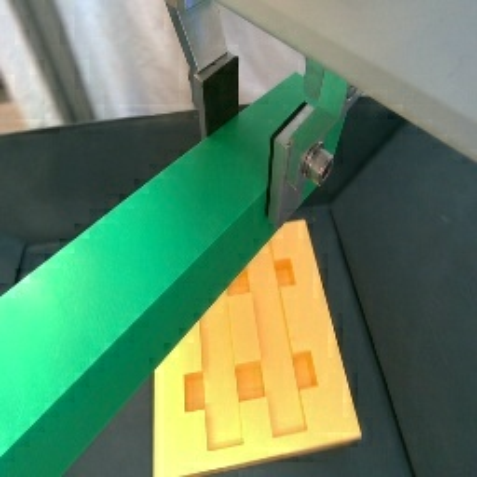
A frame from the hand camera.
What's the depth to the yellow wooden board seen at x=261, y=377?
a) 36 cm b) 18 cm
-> a
